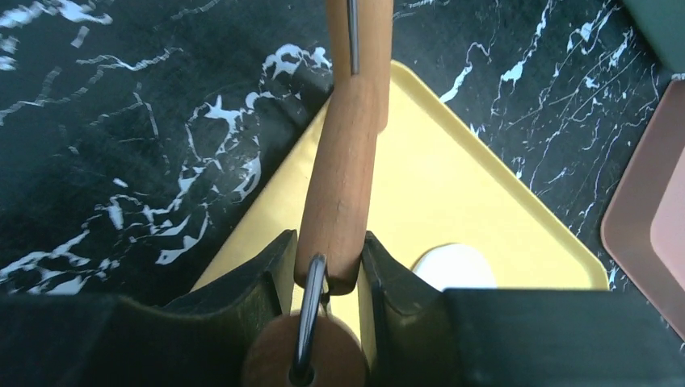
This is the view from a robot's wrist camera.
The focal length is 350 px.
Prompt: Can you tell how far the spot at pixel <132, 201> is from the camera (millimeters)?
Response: 180 mm

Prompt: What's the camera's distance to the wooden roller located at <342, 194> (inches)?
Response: 4.9 in

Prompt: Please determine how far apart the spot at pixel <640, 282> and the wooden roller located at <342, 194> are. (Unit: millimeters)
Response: 382 mm

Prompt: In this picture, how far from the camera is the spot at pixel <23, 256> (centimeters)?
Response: 16.2 cm

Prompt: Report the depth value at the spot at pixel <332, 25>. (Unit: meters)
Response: 0.153 m

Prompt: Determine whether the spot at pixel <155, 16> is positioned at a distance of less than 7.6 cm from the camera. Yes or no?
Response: no

